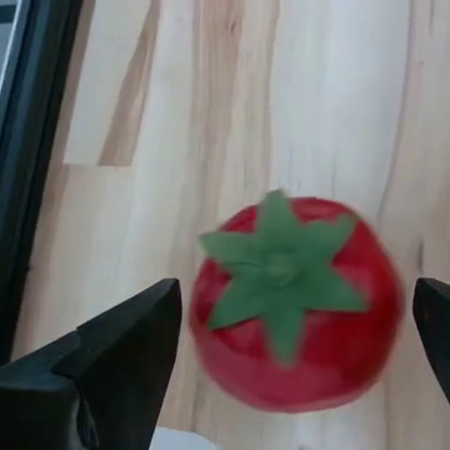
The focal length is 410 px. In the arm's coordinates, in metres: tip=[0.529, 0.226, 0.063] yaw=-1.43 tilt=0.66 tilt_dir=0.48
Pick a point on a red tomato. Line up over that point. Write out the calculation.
Red tomato: at (294, 300)
Spot straight below the gripper: (297, 300)
Gap right in the image: about 0.000 m
Gap up in the image: about -0.001 m
Image right, in the arm's axes = (cos(yaw), sin(yaw)) = (cos(-1.43), sin(-1.43)) = (0.140, -0.990)
Image up, in the arm's axes = (-sin(yaw), cos(yaw)) = (0.990, 0.140)
Move = gap right * image right + gap up * image up = 0.000 * (0.140, -0.990) + (-0.001) * (0.990, 0.140) = (-0.001, 0.000) m
Target = tip + move = (0.529, 0.226) + (-0.001, 0.000) = (0.528, 0.226) m
Distance to move = sqrt((-0.001)^2 + 0.000^2) = 0.001 m
Lined up before the move (within 0.02 m)? 0.001 < 0.02, so yes
